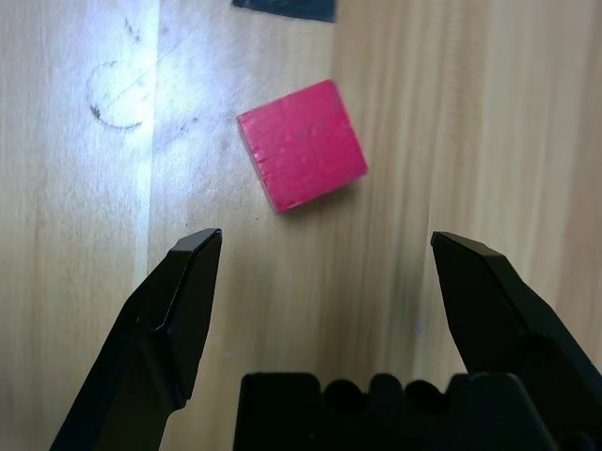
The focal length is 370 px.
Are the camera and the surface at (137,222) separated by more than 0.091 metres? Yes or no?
Yes
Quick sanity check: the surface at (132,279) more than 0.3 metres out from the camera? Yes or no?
No
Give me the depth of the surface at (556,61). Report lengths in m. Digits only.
0.187
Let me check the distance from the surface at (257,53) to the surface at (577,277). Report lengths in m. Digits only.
0.201
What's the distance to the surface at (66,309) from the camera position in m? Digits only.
0.173
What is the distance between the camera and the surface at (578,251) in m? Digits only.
0.195
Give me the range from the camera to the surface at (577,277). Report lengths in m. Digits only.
0.196
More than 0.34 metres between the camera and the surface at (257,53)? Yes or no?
No
